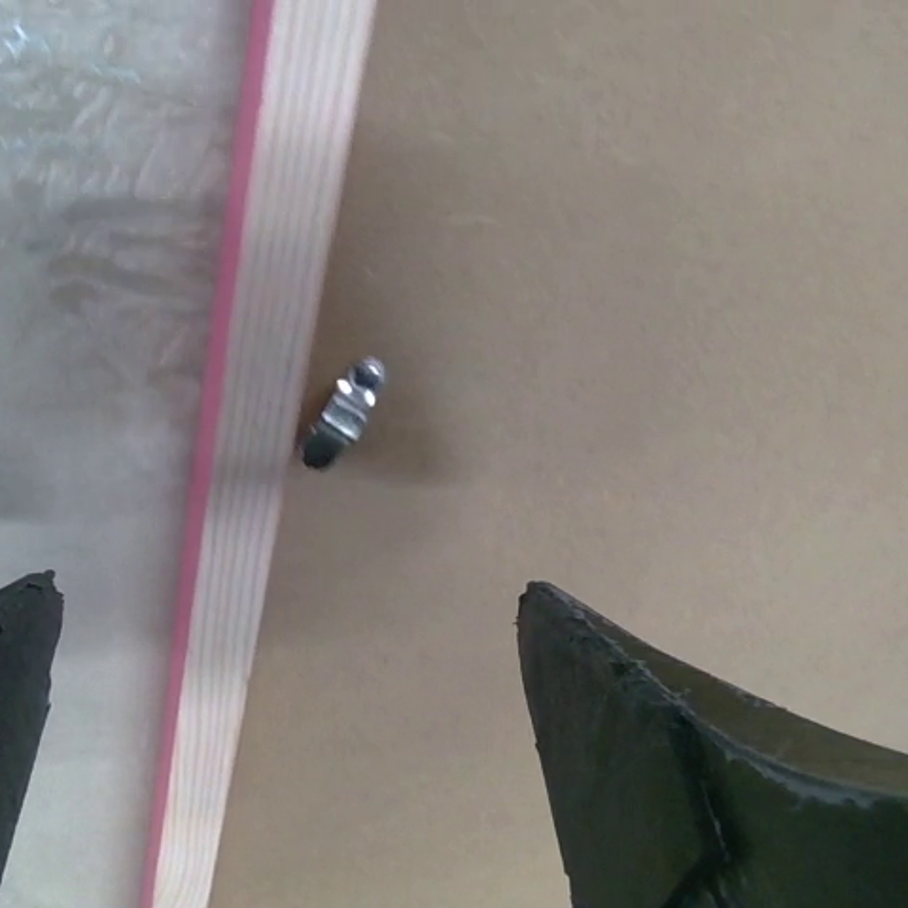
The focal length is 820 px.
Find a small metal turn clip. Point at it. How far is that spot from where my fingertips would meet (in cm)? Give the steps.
Where the fingertips would meet: at (290, 595), depth: about 14.8 cm
Small metal turn clip: at (335, 430), depth: about 16.3 cm
Forward = object depth - fingertip depth = 16.3 - 14.8 = 1.5 cm
Right of the fingertips: about 0.8 cm
Down from the fingertips: about -3.0 cm
Straight-line distance = sqrt(forward^2 + right^2 + down^2) = sqrt(1.5^2 + 0.8^2 + (-3.0)^2) = 3.4 cm
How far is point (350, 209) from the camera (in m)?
0.145
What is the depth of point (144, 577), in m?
0.176
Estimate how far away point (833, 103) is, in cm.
15.5
